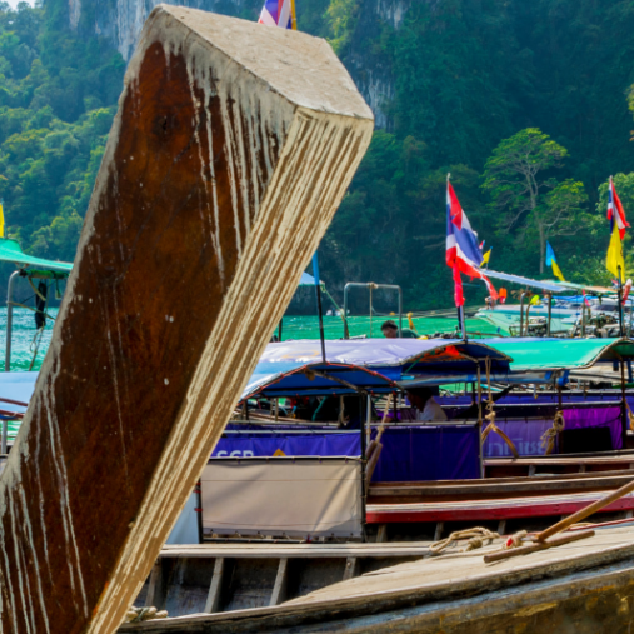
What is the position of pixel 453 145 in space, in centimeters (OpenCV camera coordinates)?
(949, -1182, 7221)

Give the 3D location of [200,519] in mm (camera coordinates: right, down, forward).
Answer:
(-742, 1299, 6591)

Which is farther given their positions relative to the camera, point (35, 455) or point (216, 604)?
point (216, 604)

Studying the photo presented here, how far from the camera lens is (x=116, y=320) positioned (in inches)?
48.3

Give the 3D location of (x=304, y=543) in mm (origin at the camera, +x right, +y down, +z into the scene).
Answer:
(-78, 1438, 6496)

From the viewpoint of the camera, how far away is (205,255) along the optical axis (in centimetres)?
114

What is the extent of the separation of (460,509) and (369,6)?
71.9 metres

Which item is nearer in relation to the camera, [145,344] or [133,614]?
[145,344]

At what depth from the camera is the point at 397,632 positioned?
4.04m

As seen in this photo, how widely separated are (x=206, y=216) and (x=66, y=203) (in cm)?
7460

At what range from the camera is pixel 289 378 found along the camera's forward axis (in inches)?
341

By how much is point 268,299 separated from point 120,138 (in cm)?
24

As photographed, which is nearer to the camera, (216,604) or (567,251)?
(216,604)

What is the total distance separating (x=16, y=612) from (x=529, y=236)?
64607mm

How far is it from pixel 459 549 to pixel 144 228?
436cm

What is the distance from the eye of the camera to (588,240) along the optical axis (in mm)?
62133

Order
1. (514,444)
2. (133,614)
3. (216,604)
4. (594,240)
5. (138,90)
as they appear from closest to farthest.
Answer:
(138,90) < (133,614) < (216,604) < (514,444) < (594,240)

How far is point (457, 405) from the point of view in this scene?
12980mm

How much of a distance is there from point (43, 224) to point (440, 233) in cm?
2859

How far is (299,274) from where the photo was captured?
1.22 m

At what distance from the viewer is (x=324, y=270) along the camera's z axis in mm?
69187

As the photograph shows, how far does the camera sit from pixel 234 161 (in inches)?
43.0

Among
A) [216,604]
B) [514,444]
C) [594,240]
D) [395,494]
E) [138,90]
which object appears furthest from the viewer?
[594,240]
